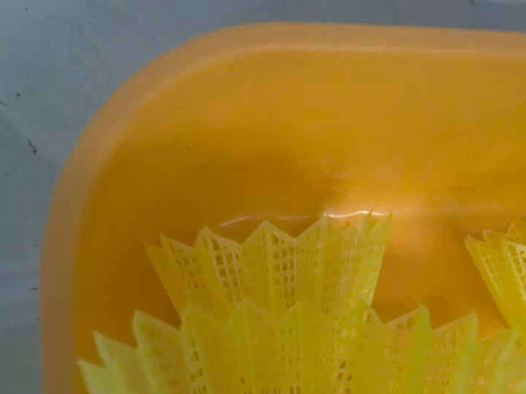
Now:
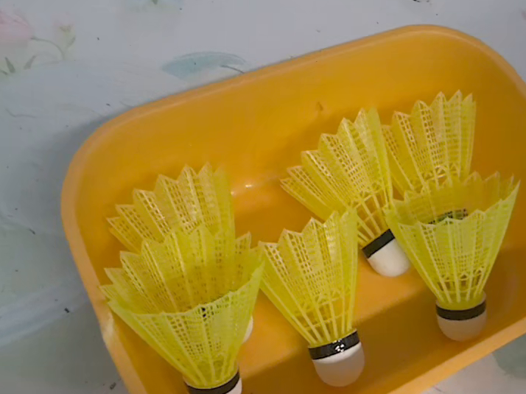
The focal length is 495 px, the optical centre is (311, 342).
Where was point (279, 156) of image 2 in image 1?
[483, 181]
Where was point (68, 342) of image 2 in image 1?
[31, 373]
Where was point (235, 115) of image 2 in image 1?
[460, 104]
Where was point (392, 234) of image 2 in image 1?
out of view
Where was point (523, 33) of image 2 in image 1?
out of view
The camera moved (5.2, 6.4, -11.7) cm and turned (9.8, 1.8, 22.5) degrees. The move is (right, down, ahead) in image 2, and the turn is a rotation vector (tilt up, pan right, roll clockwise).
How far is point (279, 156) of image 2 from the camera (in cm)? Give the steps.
In image 1: (483, 181)
Lens distortion: small, but non-square pixels can throw off triangulation
Depth by eye ≈ 28.7 cm
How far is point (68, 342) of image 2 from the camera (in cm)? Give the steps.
In image 1: (31, 373)
Lens distortion: small
Corrected for the turn = (31, 373) rotated by (-9.8, -1.8, -22.5) degrees = (50, 575)
Parallax in y = 575 − 342 = 233 px
Pixels from centre = 575 − 342 = 233 px
Depth = (focal length × move down − pixels from centre × move ahead) ÷ parallax = (495 × 6.4 − 233 × (-11.7)) ÷ 233 = (3168 − (-2726.1)) ÷ 233 = 5894.1 ÷ 233 = 25.3 cm
